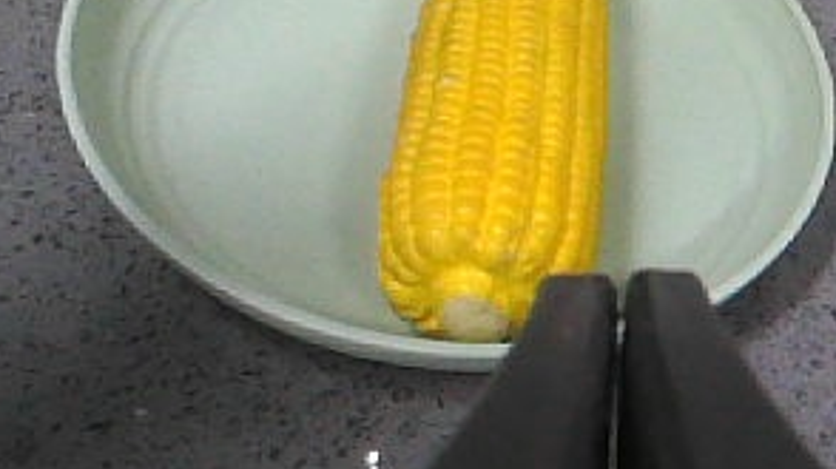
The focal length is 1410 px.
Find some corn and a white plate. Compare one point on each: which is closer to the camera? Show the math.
Corn: at (490, 191), depth ~ 30.2 cm
White plate: at (237, 15), depth ~ 36.2 cm
Comparison: 30.2 < 36.2
Answer: corn
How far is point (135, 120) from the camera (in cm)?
32.1
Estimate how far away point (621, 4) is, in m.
0.39
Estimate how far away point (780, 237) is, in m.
0.31
